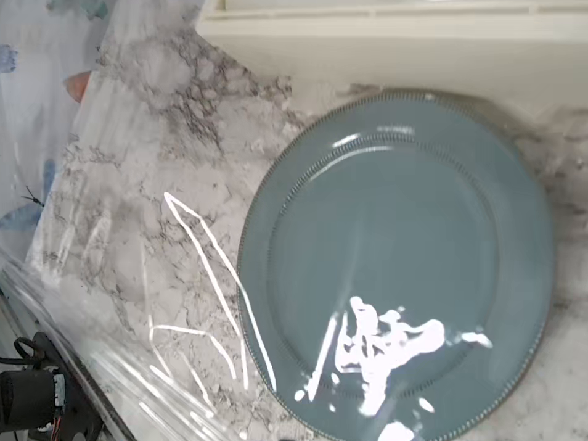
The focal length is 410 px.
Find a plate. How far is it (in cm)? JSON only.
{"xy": [395, 255], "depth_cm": 28.6}
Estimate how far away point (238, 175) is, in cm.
39.8
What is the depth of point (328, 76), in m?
0.340
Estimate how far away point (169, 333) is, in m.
0.413
